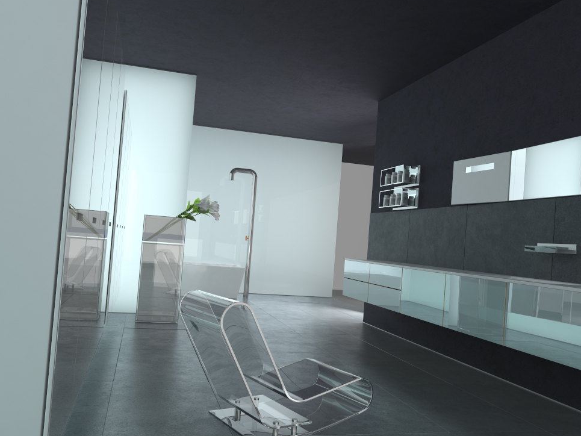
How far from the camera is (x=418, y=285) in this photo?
5908 millimetres

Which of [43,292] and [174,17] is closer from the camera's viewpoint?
[43,292]

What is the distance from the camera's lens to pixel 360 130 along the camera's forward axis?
455 inches

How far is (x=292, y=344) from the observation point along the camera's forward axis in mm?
6570

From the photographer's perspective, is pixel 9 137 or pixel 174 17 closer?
pixel 9 137

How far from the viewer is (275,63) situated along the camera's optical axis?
7647 mm

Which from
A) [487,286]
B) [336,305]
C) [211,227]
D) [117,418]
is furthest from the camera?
[211,227]

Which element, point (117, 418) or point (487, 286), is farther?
point (487, 286)

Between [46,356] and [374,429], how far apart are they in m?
2.58

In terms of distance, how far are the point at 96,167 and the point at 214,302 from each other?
1.13 meters

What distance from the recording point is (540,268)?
515 cm

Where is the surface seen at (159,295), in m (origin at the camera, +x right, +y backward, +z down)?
(-1.83, -7.42, 1.09)

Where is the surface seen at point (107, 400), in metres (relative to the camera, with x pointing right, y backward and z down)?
(-1.34, -3.88, 1.33)

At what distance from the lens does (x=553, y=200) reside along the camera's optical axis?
507cm

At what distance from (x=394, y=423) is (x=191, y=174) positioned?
30.1 ft

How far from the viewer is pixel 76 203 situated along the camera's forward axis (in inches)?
79.8

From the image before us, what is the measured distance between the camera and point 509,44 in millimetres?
5943

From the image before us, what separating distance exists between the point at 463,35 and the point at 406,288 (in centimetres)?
299

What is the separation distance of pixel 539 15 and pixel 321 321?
5402 mm

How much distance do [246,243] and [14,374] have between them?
35.0 ft

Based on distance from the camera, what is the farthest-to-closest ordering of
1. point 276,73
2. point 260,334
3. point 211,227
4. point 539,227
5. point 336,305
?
point 211,227, point 336,305, point 276,73, point 539,227, point 260,334

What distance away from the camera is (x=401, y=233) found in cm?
795

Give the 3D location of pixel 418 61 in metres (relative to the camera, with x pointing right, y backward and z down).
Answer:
(1.70, -7.14, -2.08)
